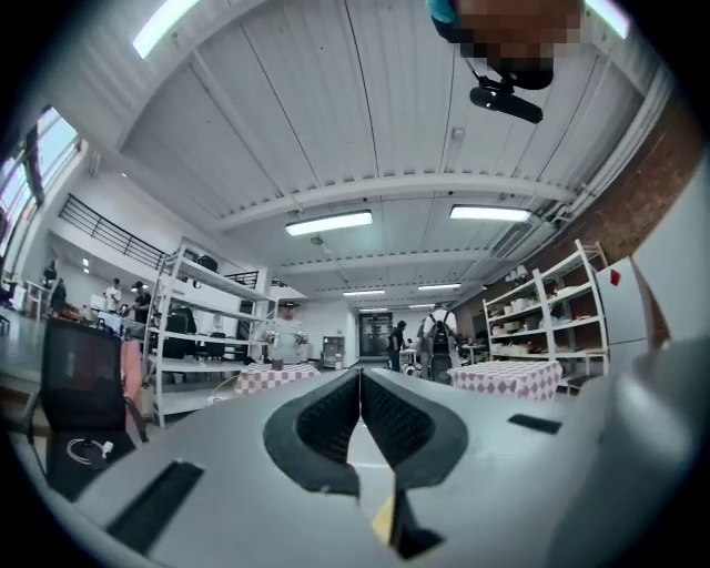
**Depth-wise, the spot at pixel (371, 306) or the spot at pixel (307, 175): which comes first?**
spot at pixel (307, 175)

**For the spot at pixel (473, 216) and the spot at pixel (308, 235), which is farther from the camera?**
spot at pixel (308, 235)

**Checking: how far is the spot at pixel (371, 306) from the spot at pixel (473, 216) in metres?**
4.24

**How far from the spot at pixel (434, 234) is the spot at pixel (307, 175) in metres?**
2.34

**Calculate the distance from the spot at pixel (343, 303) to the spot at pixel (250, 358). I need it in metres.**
3.72

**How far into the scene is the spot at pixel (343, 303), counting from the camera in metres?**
5.91

